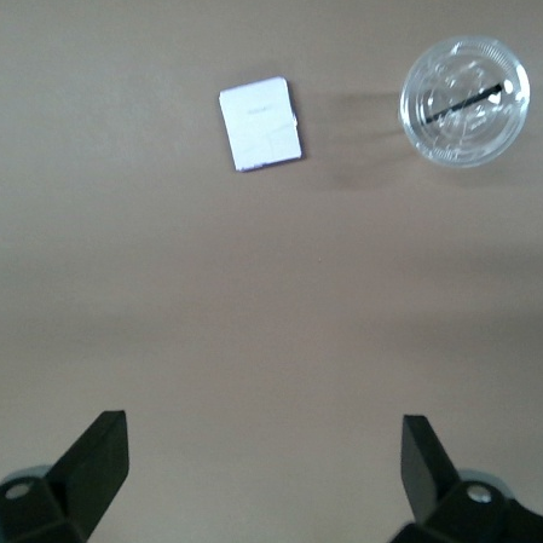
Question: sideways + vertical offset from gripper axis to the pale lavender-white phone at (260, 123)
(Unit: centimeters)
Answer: left: 2.9cm, up: 16.2cm

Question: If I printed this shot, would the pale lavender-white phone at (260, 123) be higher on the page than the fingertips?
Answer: yes

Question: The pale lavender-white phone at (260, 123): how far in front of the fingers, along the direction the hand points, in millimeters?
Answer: around 364mm

